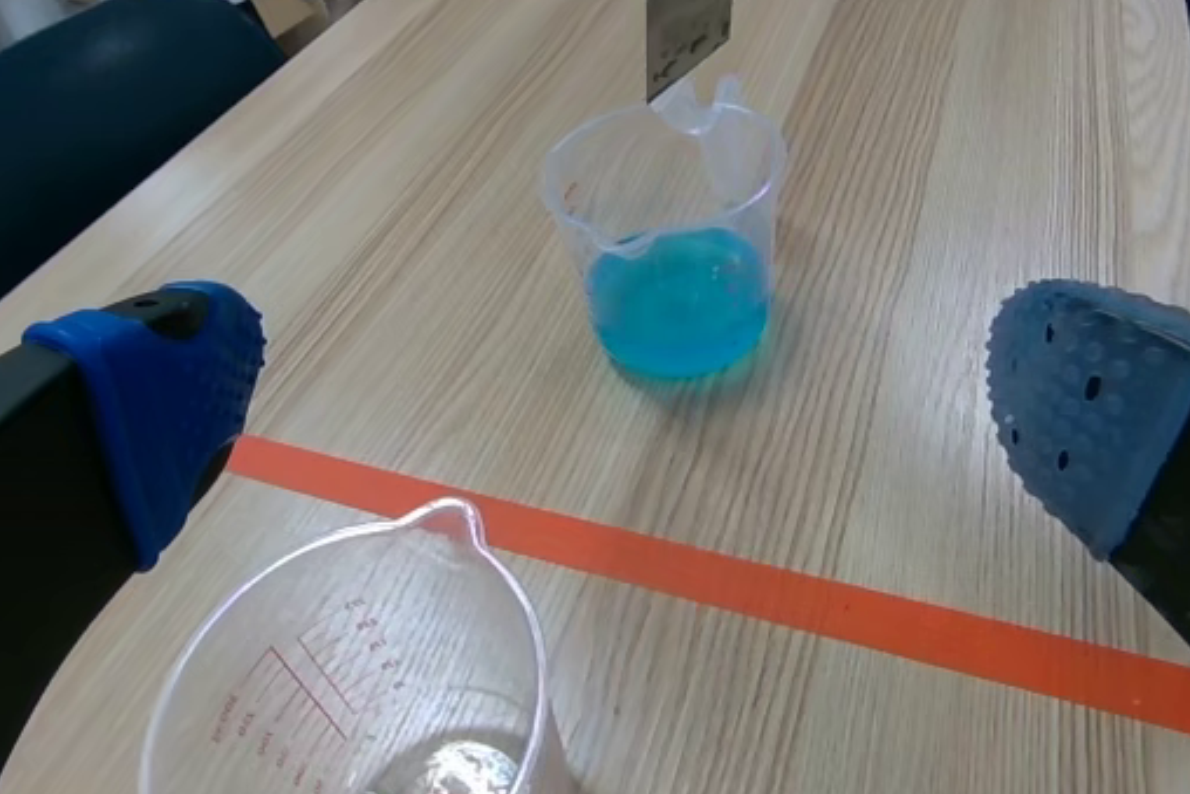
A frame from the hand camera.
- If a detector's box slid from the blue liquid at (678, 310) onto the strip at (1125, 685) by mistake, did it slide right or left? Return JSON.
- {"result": "right"}
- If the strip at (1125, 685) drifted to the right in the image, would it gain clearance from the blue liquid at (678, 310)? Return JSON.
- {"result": "yes"}
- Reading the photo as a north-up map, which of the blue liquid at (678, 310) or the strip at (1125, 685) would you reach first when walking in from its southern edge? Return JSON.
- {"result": "the strip"}
